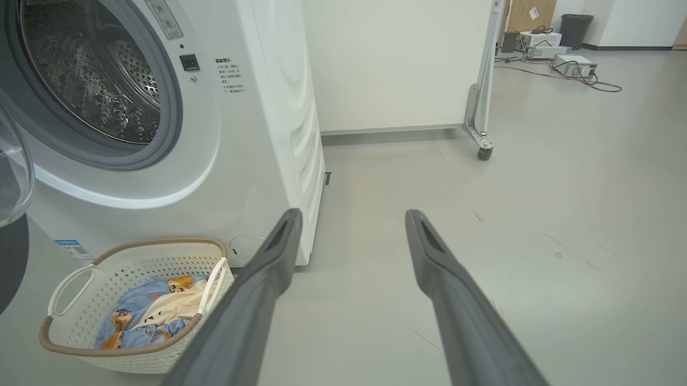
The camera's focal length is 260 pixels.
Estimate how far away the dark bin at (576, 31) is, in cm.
220.5
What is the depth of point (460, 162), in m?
0.893
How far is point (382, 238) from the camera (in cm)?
64.2
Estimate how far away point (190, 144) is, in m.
0.412
